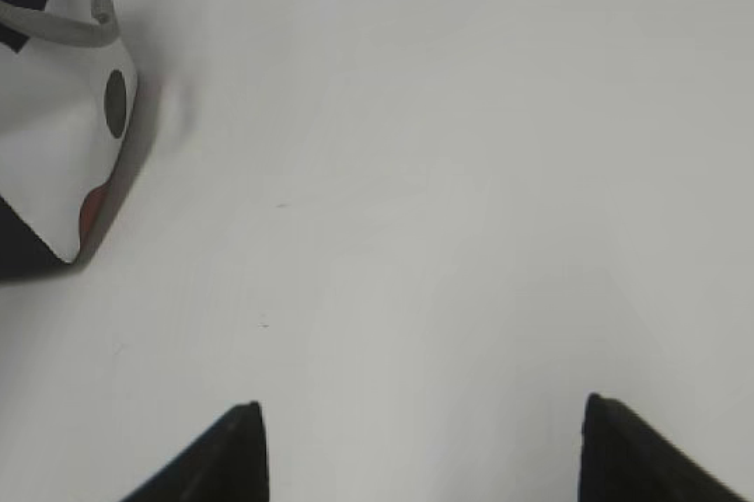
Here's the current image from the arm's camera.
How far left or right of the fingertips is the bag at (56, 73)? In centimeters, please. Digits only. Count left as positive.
+21.6
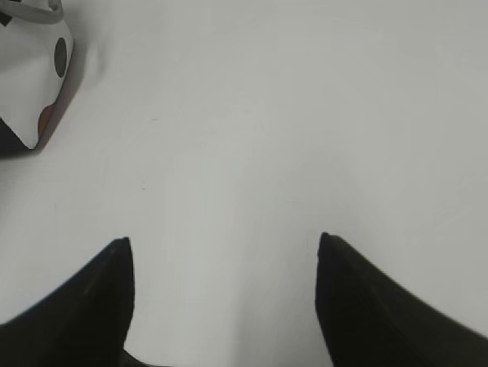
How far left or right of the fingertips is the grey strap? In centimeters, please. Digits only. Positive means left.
+19.0
